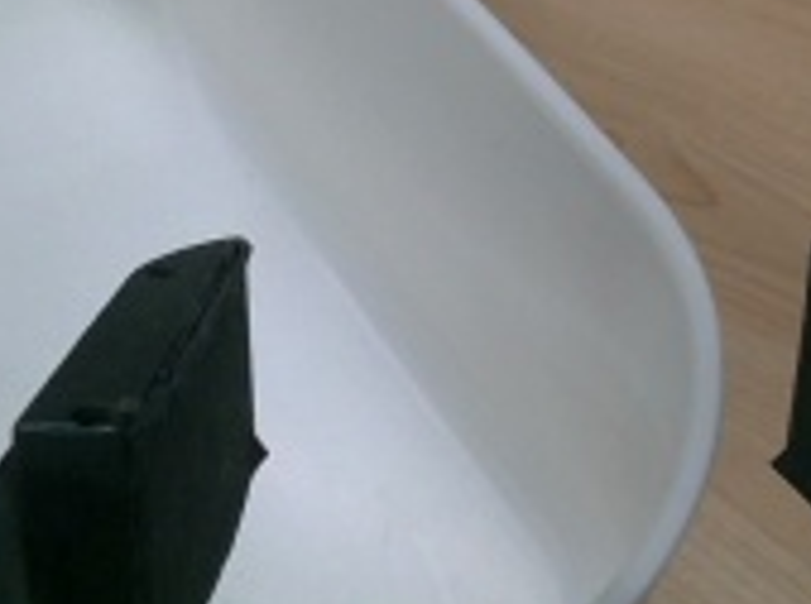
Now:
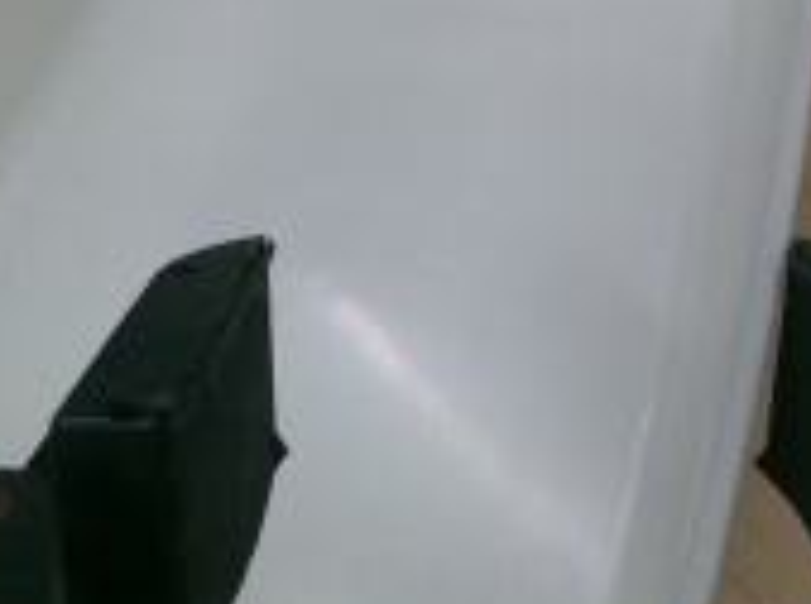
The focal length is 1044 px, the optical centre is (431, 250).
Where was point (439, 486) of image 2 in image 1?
out of view
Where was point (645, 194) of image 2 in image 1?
hidden
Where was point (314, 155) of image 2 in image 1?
out of view
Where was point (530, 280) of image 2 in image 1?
hidden
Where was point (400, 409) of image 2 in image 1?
out of view
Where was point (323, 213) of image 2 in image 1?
out of view
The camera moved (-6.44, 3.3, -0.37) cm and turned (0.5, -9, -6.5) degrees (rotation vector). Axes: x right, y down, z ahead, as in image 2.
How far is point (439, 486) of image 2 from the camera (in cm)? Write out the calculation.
Match in image 1: out of view, so can't triangulate
Estimated depth ≈ 19.4 cm
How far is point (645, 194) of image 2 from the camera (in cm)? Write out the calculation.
Match in image 1: hidden, so can't triangulate
Estimated depth ≈ 22.5 cm
